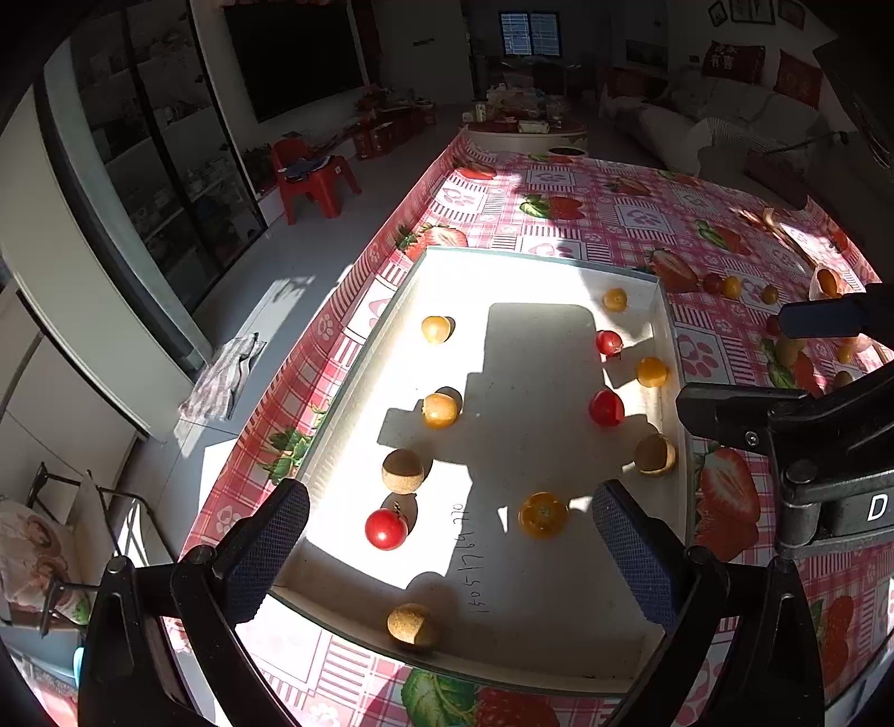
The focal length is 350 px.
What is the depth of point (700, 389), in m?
0.089
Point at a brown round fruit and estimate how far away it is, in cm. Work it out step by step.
Location: (402, 468)
Edges: (403, 448), (403, 494)
Size in pixels = 494 - 448 = 46 px
Actual size ≈ 2.5 cm
Distance = focal length * actual size / size in pixels = 350 * 2.5 / 46 = 19.0 cm
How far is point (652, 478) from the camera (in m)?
0.177
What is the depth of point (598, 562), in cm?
15.5
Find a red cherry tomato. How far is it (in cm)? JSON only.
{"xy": [607, 407], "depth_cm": 19.2}
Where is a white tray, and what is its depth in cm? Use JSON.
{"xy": [538, 614], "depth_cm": 14.3}
